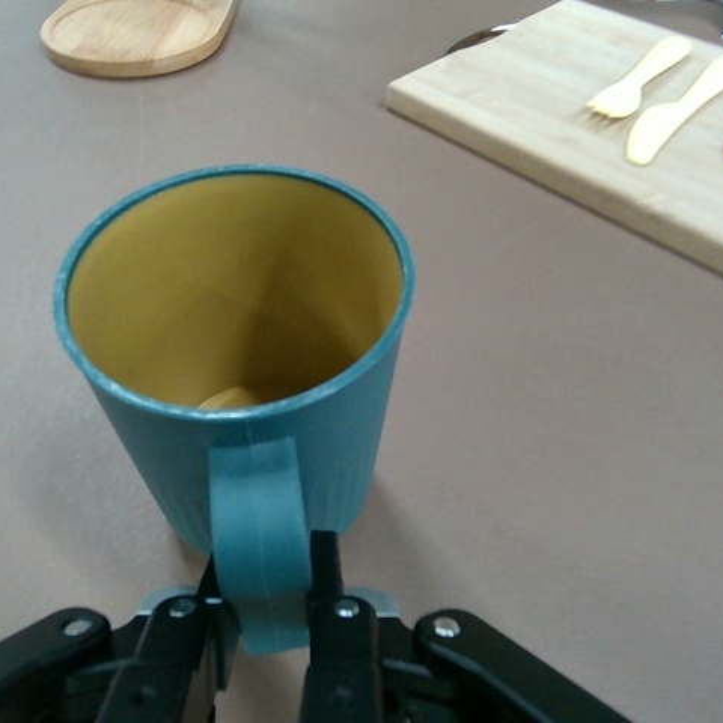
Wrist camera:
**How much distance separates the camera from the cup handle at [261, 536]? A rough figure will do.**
about 11 cm

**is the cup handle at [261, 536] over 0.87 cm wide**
yes

